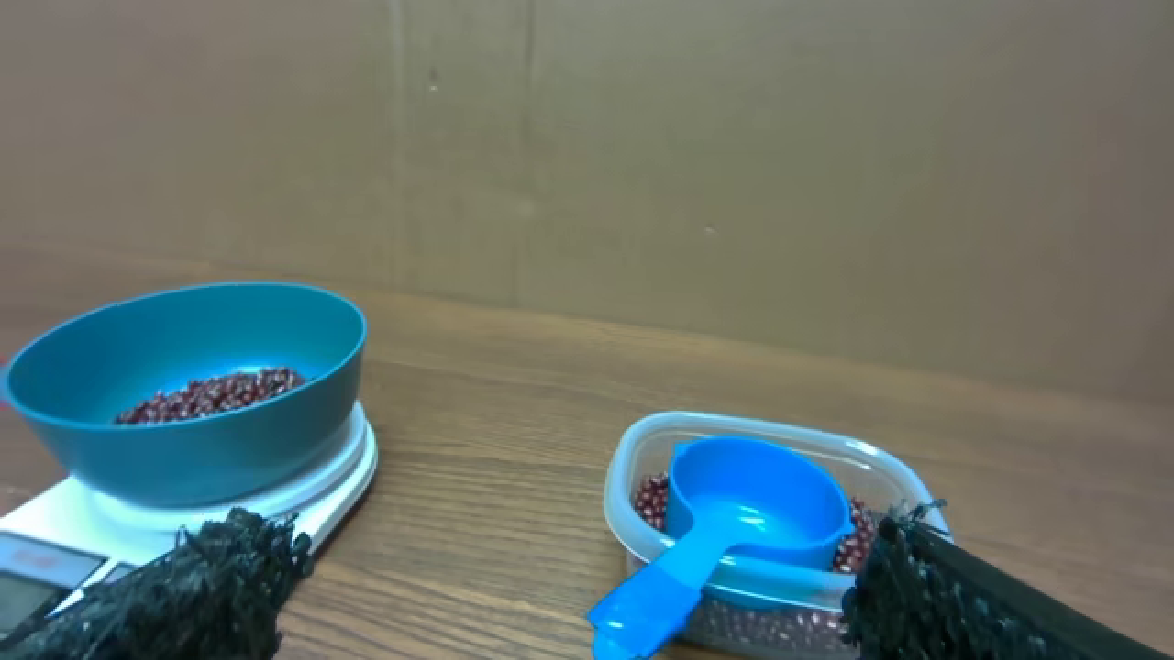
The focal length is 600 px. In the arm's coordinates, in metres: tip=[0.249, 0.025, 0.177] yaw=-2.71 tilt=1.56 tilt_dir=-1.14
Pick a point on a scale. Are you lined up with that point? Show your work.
Scale: at (79, 538)
Spot straight below the gripper: below the picture
Gap right in the picture ≈ -0.240 m
Gap up in the picture ≈ 0.149 m
Picture right, in the arm's axes = (cos(yaw), sin(yaw)) = (cos(-2.71), sin(-2.71)) = (-0.908, -0.418)
Picture up, in the arm's axes = (-sin(yaw), cos(yaw)) = (0.418, -0.908)
Move = gap right × picture right + gap up × picture up = -0.240 × (-0.908, -0.418) + 0.149 × (0.418, -0.908) = (0.280, -0.035) m
New position = tip + move = (0.249, 0.025) + (0.280, -0.035) = (0.529, -0.010) m
Distance to move = √(0.280² + (-0.035)²) = 0.282 m
Lined up (within 0.02 m)? 0.282 ≥ 0.02, so no
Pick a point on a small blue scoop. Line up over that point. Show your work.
Small blue scoop: at (756, 501)
Spot straight below the gripper: below the picture
Gap right in the picture ≈ 0.109 m
Gap up in the picture ≈ 0.188 m
Picture right, in the arm's axes = (cos(yaw), sin(yaw)) = (cos(-2.71), sin(-2.71)) = (-0.908, -0.418)
Picture up, in the arm's axes = (-sin(yaw), cos(yaw)) = (0.418, -0.908)
Move = gap right × picture right + gap up × picture up = 0.109 × (-0.908, -0.418) + 0.188 × (0.418, -0.908) = (-0.020, -0.216) m
New position = tip + move = (0.249, 0.025) + (-0.020, -0.216) = (0.229, -0.191) m
Distance to move = √((-0.020)² + (-0.216)²) = 0.217 m
Lined up already (within 0.02 m)? 0.217 ≥ 0.02, so no
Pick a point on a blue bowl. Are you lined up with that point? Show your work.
Blue bowl: at (169, 338)
Spot straight below the gripper: below the picture
Gap right in the picture ≈ -0.256 m
Gap up in the picture ≈ 0.263 m
Picture right, in the arm's axes = (cos(yaw), sin(yaw)) = (cos(-2.71), sin(-2.71)) = (-0.908, -0.418)
Picture up, in the arm's axes = (-sin(yaw), cos(yaw)) = (0.418, -0.908)
Move = gap right × picture right + gap up × picture up = -0.256 × (-0.908, -0.418) + 0.263 × (0.418, -0.908) = (0.342, -0.132) m
New position = tip + move = (0.249, 0.025) + (0.342, -0.132) = (0.591, -0.107) m
Distance to move = √(0.342² + (-0.132)²) = 0.367 m
Lined up (within 0.02 m)? 0.367 ≥ 0.02, so no
